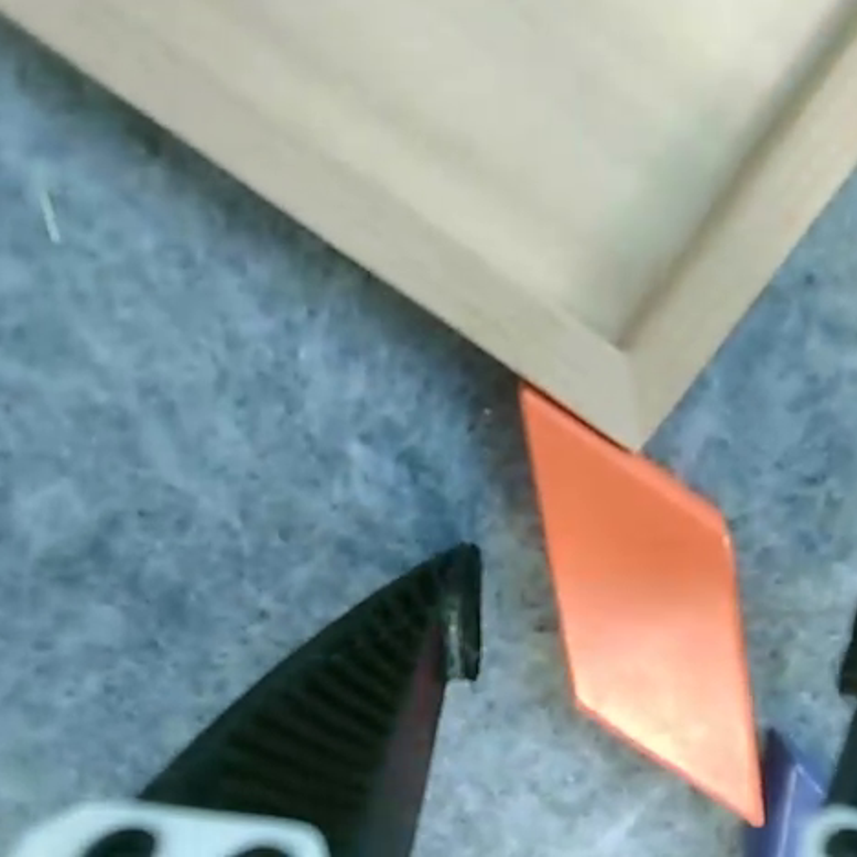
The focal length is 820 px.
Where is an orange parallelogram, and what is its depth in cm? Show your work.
Position in the image: (645, 603)
Opposite edges: (561, 619), (736, 588)
Size in the image = sqrt((736 - 561)^2 + (619 - 588)^2) = 178 px
Real size ≈ 2.4 cm
Depth = focal length * real size / size in the image = 820 * 2.4 / 178 = 11.1 cm
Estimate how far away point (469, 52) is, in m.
0.10
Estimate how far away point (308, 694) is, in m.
0.09
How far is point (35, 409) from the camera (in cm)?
10.9
